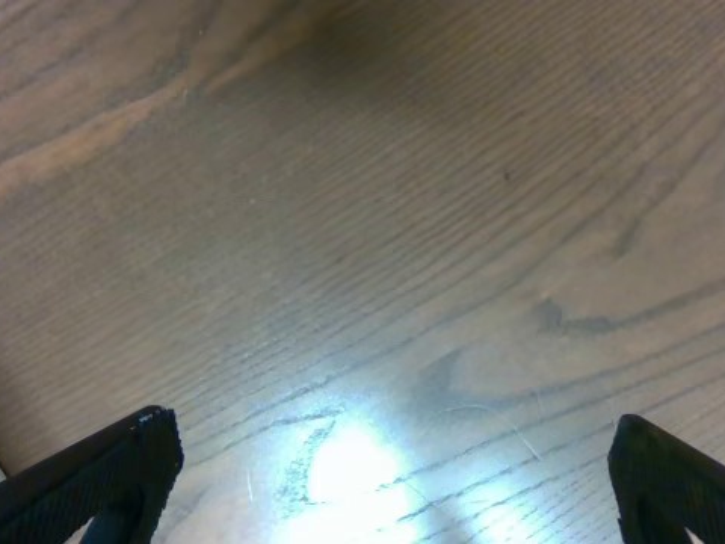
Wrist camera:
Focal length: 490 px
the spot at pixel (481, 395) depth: 265 millimeters
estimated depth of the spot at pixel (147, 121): 254 millimeters
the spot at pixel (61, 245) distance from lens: 261 millimeters
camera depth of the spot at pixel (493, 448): 268 millimeters
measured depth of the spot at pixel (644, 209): 252 millimeters
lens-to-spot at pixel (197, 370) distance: 266 millimeters
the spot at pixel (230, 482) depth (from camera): 273 millimeters
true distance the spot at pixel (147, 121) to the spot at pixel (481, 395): 226 millimeters
